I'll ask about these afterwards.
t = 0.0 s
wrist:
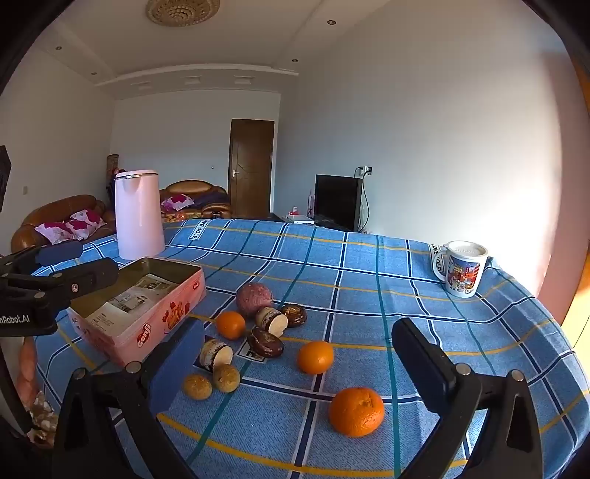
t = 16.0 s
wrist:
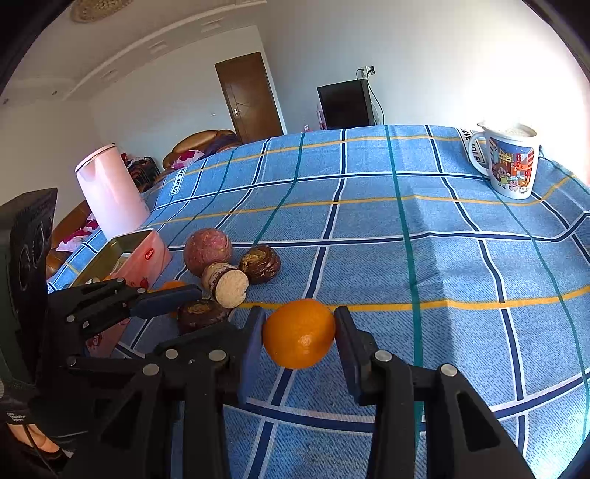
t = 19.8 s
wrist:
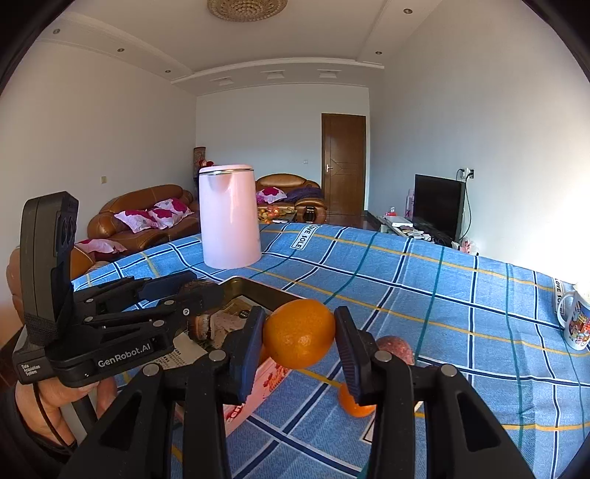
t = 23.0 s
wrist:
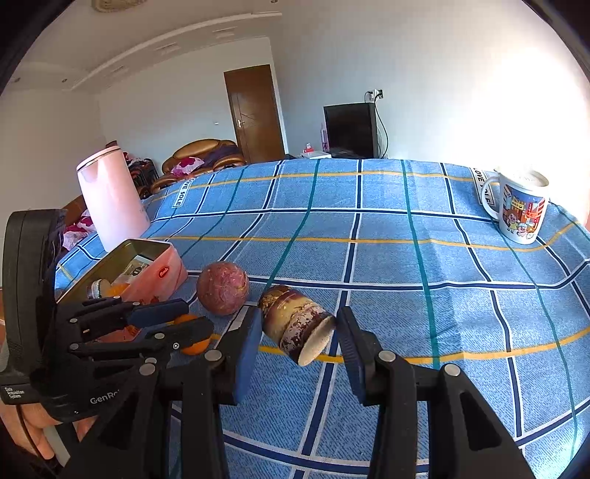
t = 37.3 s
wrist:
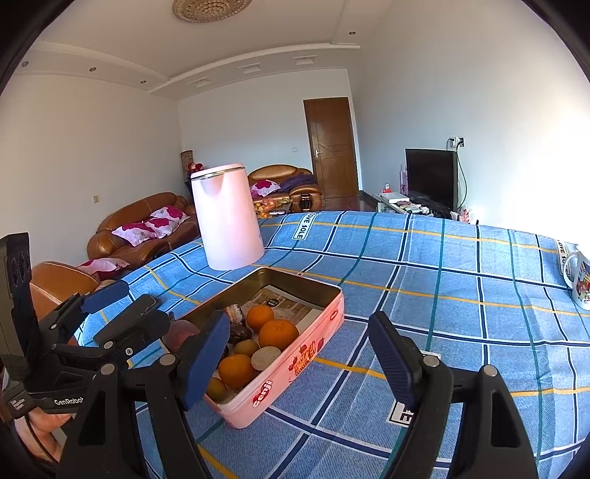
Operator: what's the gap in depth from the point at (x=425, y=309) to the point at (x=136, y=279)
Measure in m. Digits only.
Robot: 0.143
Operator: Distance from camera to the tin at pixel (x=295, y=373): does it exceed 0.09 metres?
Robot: yep
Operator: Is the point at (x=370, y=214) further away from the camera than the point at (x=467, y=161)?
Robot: nope
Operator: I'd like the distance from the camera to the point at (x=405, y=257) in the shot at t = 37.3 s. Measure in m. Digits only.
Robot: 0.386
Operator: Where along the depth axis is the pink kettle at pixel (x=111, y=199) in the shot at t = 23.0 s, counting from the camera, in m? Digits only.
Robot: 0.341
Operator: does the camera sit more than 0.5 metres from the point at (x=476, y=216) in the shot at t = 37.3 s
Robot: yep
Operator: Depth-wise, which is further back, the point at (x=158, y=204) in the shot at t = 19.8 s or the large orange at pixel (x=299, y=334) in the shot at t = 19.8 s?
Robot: point at (x=158, y=204) in the shot at t = 19.8 s
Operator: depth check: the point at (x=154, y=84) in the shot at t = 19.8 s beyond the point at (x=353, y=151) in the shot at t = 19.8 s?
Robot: nope
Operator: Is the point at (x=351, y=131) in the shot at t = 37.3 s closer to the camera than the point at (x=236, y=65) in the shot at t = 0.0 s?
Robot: nope
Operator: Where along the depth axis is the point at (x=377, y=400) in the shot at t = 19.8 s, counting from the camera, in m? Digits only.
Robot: 0.064
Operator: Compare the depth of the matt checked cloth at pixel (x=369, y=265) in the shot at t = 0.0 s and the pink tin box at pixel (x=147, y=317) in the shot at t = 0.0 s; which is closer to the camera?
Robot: pink tin box
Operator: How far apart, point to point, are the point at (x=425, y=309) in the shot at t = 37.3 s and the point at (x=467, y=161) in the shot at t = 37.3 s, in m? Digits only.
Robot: 1.584
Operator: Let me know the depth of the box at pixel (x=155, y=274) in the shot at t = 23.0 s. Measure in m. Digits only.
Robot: 0.216
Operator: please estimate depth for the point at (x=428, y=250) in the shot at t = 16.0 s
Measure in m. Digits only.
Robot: 0.169
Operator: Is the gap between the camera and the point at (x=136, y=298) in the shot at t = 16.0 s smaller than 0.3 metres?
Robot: yep
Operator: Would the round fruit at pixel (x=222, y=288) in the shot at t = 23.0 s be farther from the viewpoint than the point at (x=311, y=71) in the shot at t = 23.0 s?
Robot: nope
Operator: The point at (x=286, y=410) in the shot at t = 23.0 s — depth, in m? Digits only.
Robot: 0.124
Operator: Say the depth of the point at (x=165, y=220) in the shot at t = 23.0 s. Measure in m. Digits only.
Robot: 0.442
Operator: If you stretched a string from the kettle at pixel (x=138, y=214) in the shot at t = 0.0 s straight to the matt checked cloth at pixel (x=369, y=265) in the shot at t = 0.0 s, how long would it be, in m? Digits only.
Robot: 0.549
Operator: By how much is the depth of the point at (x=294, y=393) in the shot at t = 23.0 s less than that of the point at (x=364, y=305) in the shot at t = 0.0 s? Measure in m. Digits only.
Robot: 0.211
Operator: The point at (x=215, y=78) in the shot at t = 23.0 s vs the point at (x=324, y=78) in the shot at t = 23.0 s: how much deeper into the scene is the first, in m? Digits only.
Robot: 1.122
